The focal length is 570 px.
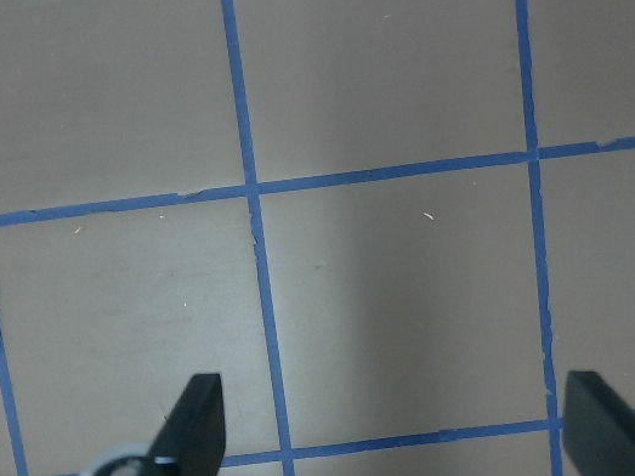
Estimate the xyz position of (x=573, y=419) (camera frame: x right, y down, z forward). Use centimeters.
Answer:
(6.2, 4.4, 13.4)

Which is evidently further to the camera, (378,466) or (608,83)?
(378,466)

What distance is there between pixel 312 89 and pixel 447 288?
0.676 feet

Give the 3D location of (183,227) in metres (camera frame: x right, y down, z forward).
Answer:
(-0.115, -0.009, 0.499)

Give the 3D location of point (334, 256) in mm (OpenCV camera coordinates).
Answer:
(15, 16, 493)

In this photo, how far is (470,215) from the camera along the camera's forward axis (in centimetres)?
48.2

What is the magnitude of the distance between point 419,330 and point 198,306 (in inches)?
7.68

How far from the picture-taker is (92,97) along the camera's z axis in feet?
1.620

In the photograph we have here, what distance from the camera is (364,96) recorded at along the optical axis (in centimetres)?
47.9

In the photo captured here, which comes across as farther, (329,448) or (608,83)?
(329,448)

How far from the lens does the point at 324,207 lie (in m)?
0.490

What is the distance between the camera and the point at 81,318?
0.512 m

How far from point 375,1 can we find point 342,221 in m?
0.185

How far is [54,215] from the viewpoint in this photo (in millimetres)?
505

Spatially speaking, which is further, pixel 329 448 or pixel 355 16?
pixel 329 448

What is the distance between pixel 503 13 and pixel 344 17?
0.132m

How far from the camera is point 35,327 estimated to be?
0.515m

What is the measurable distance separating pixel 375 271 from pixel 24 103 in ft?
1.085

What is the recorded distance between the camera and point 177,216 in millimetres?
498

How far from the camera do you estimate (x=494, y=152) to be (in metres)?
0.476

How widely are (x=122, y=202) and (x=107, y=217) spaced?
0.062 feet
